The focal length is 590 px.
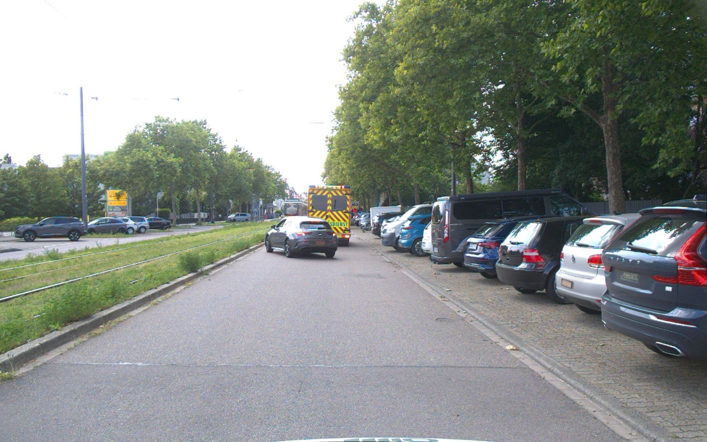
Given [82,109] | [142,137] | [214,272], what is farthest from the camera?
[142,137]

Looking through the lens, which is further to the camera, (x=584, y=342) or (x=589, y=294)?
(x=589, y=294)

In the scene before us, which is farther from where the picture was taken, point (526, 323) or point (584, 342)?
point (526, 323)

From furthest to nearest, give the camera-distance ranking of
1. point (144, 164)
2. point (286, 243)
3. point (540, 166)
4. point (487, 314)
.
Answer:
point (144, 164), point (540, 166), point (286, 243), point (487, 314)

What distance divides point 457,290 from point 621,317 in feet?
21.9

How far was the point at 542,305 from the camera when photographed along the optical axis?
10039 millimetres

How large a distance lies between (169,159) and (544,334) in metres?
57.0

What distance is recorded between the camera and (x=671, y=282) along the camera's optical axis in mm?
5164

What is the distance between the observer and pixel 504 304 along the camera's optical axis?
401 inches

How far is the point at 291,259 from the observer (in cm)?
2055

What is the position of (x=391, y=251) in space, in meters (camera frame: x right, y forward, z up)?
(1.40, 25.40, -1.39)

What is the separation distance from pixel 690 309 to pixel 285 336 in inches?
182

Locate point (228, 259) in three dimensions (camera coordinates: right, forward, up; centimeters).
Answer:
(-410, 1865, -127)

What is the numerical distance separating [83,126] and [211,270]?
3748 cm

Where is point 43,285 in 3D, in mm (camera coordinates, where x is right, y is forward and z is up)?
(-6660, 12541, -1368)

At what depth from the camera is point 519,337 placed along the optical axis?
764 centimetres

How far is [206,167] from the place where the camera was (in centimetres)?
7666

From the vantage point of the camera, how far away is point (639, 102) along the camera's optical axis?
52.0ft

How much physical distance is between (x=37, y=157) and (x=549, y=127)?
45266 mm

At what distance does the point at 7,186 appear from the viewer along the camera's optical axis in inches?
1852

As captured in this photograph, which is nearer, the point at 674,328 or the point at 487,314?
the point at 674,328

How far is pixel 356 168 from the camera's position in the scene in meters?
58.7

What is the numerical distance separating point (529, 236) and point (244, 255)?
1298 cm
